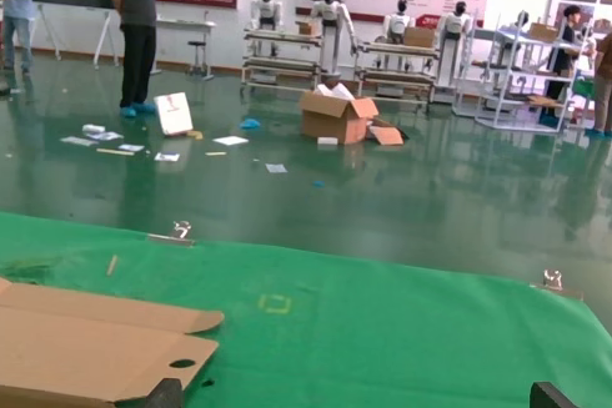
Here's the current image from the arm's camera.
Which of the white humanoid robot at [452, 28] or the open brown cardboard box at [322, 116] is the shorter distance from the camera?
the open brown cardboard box
